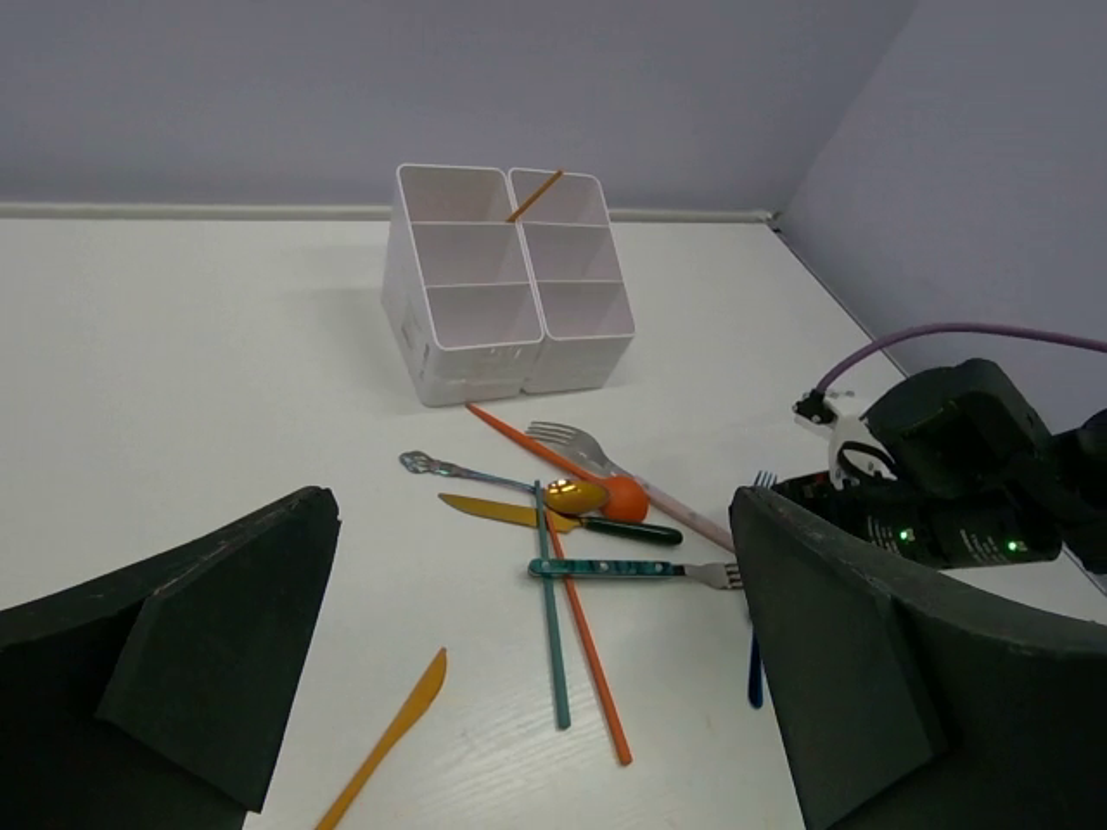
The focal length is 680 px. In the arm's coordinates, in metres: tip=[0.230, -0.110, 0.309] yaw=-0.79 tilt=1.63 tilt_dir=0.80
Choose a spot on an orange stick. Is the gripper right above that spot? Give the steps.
Orange stick: at (556, 536)
Going straight down, the gripper lands at: (376, 817)
Gap right in the picture ~ 0.098 m
Gap up in the picture ~ 0.193 m
Picture right, in the arm's axes = (cos(yaw), sin(yaw)) = (cos(-0.79), sin(-0.79)) = (0.704, -0.710)
Picture up, in the arm's axes = (-sin(yaw), cos(yaw)) = (0.710, 0.704)
Move = gap right * picture right + gap up * picture up = 0.098 * (0.704, -0.710) + 0.193 * (0.710, 0.704) = (0.206, 0.066) m
Goal = tip + move = (0.230, -0.110) + (0.206, 0.066) = (0.436, -0.044) m
Length of the move = sqrt(0.206**2 + 0.066**2) = 0.216 m
Lined up (within 0.02 m)? 0.216 >= 0.02, so no
